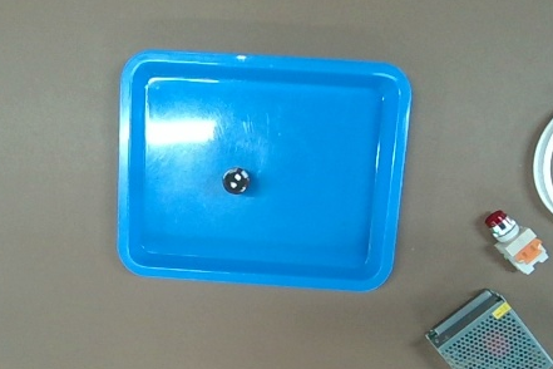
The real width of the blue tray is roughly 13.2 inches.
The depth of the blue tray is 23.5 inches.
